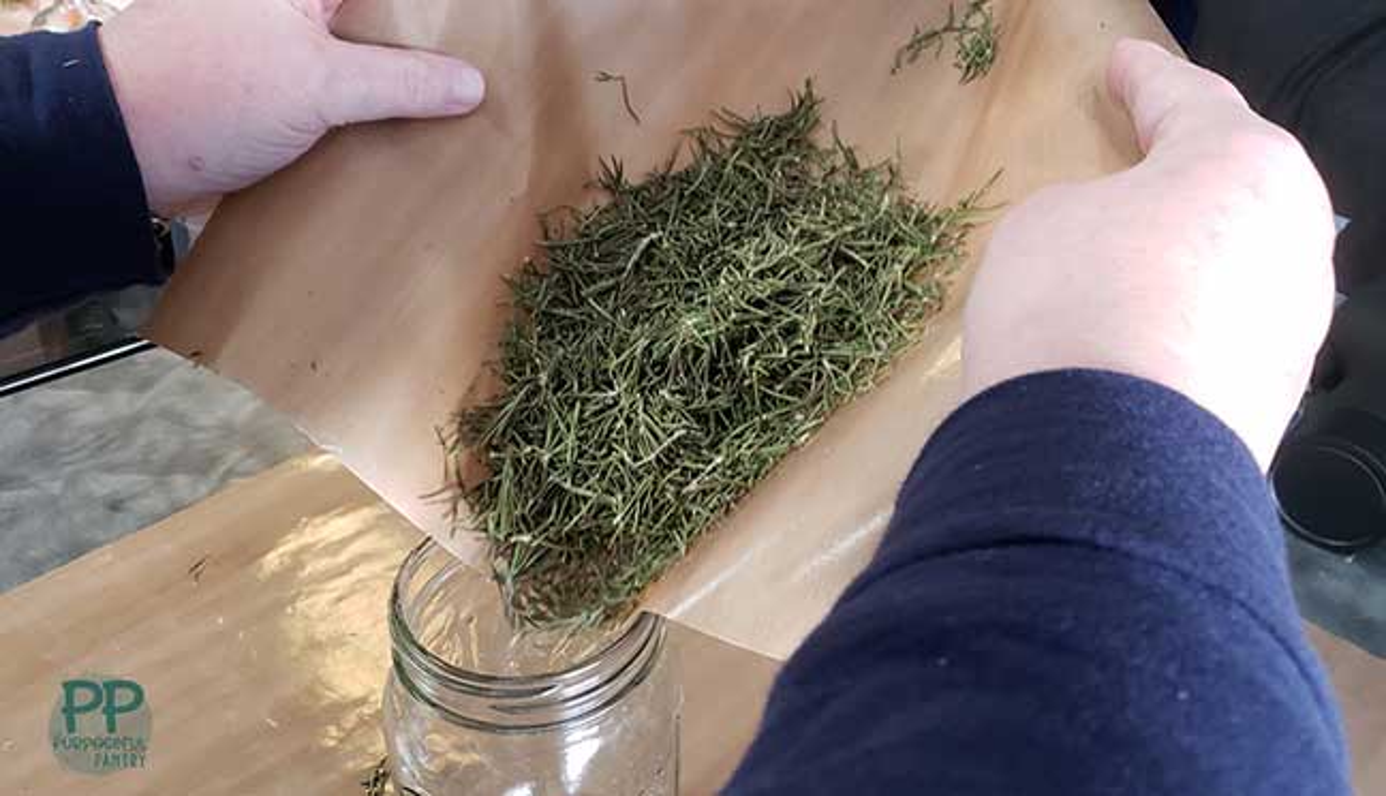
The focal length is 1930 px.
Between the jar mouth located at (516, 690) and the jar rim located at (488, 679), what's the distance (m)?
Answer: 0.010m
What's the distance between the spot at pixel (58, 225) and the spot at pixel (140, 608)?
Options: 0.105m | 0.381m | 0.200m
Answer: 0.200m
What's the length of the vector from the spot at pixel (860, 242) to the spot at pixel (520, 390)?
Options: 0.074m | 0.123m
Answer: 0.123m
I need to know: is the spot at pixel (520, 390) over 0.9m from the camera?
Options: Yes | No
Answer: No
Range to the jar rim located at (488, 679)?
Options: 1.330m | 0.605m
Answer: 0.605m
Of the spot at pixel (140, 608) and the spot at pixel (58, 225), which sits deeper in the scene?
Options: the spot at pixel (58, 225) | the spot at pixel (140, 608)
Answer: the spot at pixel (140, 608)
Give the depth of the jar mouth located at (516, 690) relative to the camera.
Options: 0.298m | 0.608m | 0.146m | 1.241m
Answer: 0.608m
